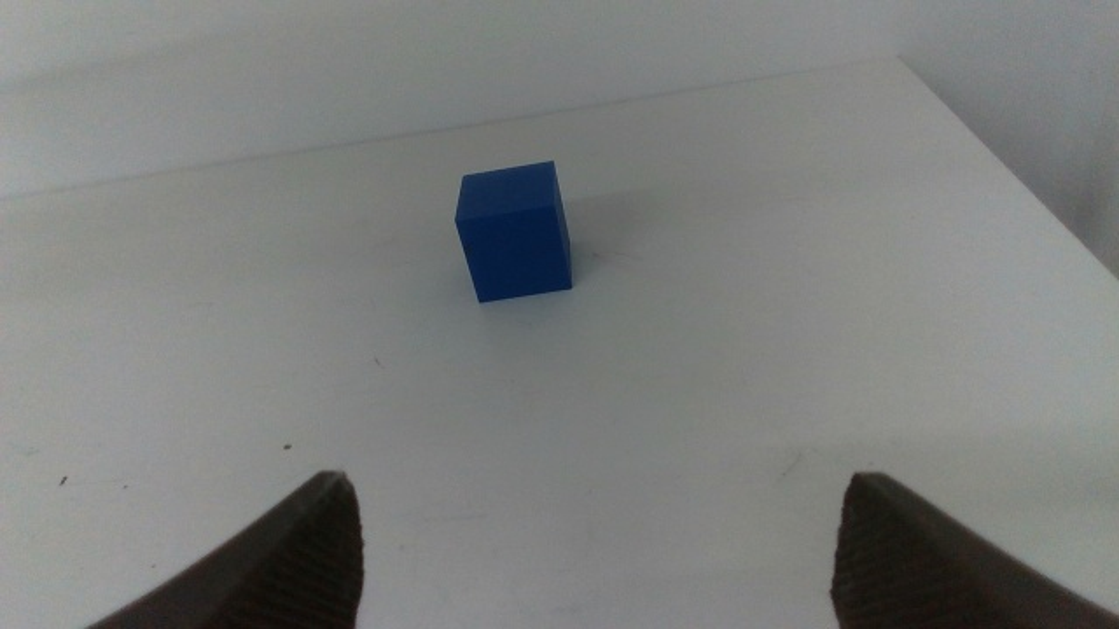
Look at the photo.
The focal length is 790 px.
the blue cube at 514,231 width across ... 5.4 cm
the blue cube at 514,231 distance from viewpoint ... 39.8 cm
